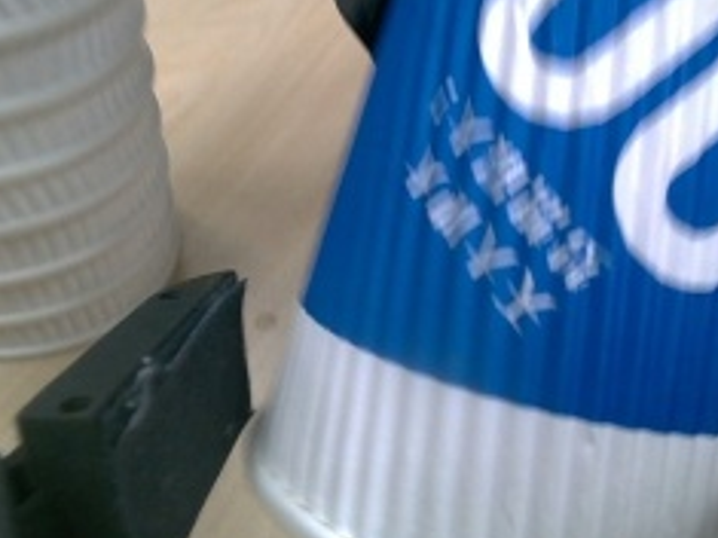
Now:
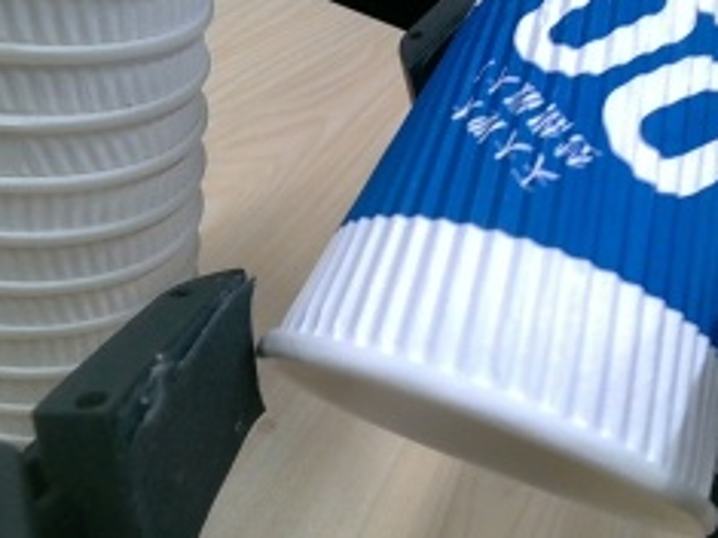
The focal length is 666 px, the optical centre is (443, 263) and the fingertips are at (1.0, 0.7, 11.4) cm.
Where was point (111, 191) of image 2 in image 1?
[31, 120]
